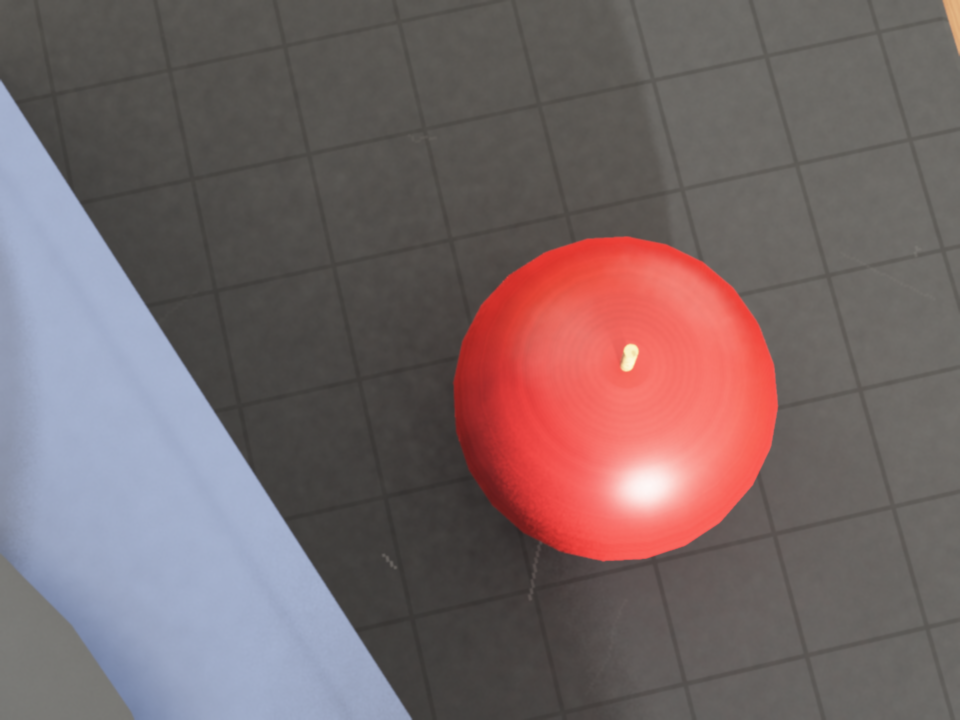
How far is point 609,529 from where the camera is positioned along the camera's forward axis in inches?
14.53

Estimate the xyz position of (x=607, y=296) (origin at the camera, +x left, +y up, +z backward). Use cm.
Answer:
(-2.4, 1.2, -36.6)

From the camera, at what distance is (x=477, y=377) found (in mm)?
374

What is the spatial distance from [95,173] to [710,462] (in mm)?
153

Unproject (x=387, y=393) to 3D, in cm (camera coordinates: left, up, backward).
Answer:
(2.0, -0.7, -41.9)

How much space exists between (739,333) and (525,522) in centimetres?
5.4

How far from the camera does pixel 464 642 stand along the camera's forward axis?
1.335 feet

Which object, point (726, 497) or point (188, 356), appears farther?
point (188, 356)

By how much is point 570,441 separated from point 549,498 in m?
0.01

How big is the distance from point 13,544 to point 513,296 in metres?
0.14

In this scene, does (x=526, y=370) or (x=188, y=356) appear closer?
(x=526, y=370)

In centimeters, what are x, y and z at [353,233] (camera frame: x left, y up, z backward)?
(2.7, 2.7, -42.7)

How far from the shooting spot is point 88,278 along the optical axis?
266mm

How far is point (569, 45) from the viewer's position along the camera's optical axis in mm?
437

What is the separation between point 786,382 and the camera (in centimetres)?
42.0

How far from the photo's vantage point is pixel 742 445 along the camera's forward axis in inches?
14.53

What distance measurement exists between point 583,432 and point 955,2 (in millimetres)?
1098

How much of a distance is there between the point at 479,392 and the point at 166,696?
13.1 cm

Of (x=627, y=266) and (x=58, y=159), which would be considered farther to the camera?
(x=58, y=159)

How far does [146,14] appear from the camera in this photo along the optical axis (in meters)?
0.44

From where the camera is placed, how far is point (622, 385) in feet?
1.18
